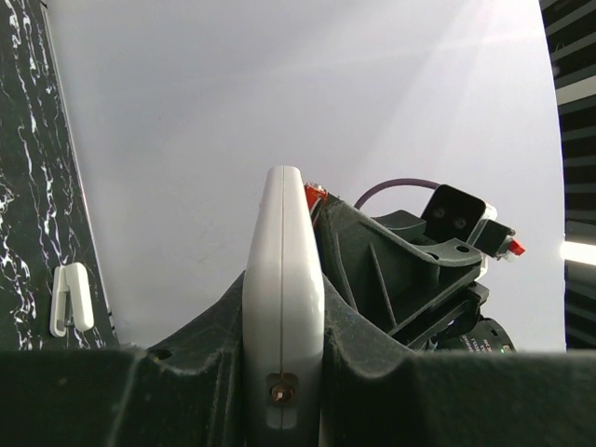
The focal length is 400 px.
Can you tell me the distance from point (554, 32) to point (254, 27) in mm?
2191

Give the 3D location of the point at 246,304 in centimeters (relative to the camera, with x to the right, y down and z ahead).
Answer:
(-1.1, 1.7, 8.5)

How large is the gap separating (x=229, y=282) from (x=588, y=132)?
229.6 cm

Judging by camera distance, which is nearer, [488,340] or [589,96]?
[488,340]

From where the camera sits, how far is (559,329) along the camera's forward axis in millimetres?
883

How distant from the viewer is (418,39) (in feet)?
2.644

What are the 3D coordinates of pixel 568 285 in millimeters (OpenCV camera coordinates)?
(1812, 416, 2705)

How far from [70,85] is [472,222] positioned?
2.682 ft

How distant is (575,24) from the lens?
2102 millimetres

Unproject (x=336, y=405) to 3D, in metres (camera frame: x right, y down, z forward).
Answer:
(0.007, 0.034, 0.074)

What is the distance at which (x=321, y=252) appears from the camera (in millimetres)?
188

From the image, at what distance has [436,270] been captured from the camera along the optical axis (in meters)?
0.222

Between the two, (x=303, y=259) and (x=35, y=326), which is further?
(x=35, y=326)

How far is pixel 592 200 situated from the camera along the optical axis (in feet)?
7.649

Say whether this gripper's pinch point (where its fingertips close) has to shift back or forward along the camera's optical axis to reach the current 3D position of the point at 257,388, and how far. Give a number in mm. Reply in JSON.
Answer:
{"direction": "back", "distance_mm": 65}

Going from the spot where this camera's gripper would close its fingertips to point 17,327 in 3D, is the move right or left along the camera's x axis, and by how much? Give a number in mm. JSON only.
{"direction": "left", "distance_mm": 343}

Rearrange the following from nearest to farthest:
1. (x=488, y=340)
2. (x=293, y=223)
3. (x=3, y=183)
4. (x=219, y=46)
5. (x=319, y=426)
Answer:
(x=319, y=426)
(x=293, y=223)
(x=488, y=340)
(x=3, y=183)
(x=219, y=46)

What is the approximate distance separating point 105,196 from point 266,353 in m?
0.826

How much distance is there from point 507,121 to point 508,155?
0.068 metres

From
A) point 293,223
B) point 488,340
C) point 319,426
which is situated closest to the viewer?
point 319,426

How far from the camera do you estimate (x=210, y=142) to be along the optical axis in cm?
81.1

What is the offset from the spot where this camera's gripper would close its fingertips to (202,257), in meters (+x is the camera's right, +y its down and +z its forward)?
(-0.192, 0.051, 0.678)

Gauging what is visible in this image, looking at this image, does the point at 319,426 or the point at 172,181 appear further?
the point at 172,181

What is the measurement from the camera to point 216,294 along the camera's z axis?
0.835 metres

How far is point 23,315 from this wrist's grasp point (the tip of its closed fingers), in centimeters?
50.1

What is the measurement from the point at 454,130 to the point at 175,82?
1.874 ft

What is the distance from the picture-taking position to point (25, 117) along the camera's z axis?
59.0 cm
